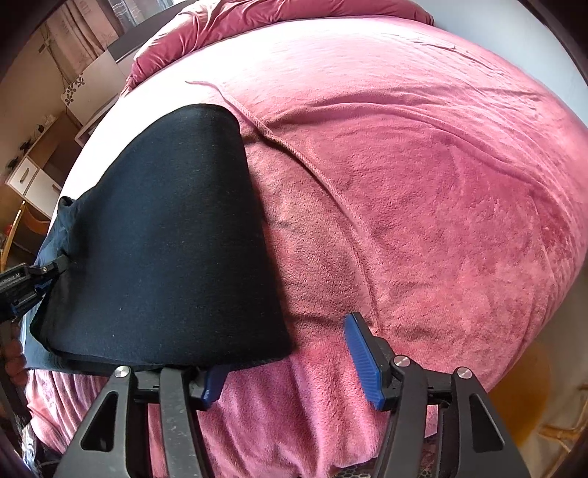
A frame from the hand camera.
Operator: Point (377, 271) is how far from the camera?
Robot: 11.1 cm
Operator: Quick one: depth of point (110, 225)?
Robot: 10.9 cm
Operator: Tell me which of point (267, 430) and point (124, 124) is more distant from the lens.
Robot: point (124, 124)
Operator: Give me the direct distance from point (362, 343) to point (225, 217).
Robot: 8.2 cm
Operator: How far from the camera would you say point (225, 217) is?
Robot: 10.1 cm
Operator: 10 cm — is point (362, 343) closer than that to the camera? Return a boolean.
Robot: true
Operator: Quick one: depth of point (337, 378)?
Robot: 9.7 cm
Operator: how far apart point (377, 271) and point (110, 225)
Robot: 16.4 cm
